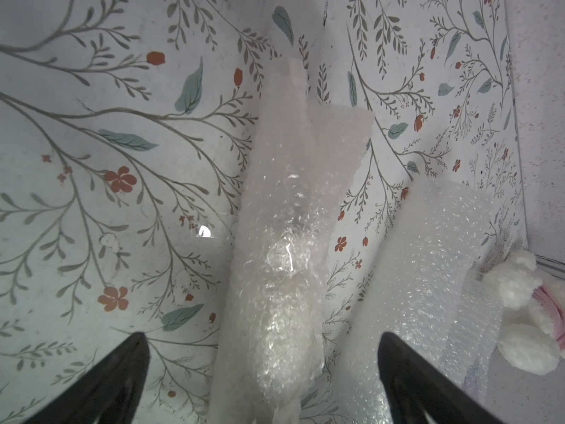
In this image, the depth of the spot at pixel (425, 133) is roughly 28 centimetres.
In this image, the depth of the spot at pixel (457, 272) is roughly 26 centimetres.
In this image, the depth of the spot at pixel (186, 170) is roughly 15 centimetres.
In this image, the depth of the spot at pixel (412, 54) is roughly 23 centimetres.
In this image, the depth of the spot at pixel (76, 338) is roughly 15 centimetres.
